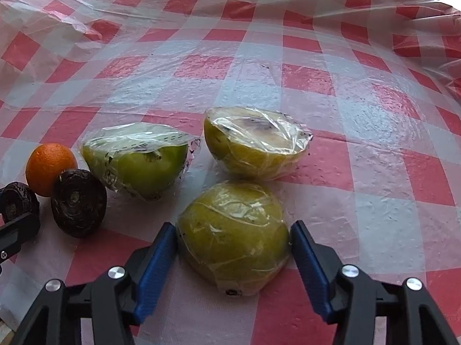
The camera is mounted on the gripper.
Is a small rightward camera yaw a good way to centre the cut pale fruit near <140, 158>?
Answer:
no
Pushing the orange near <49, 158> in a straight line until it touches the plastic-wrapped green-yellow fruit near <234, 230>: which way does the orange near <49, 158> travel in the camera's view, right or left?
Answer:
right
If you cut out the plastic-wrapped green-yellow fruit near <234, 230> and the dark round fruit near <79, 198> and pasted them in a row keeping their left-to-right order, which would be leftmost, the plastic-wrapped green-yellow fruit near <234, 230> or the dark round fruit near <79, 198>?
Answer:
the dark round fruit
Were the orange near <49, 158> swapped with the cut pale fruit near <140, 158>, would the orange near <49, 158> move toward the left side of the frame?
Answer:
no
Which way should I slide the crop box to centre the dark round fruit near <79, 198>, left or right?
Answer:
left
